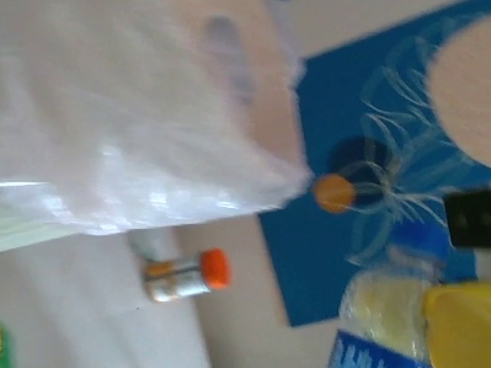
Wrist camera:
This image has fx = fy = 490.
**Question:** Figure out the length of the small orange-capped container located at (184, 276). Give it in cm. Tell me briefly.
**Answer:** Maybe 12 cm.

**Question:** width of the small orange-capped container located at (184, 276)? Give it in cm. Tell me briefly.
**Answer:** Around 5 cm across.

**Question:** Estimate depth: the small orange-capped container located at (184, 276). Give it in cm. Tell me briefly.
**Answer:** 64 cm.

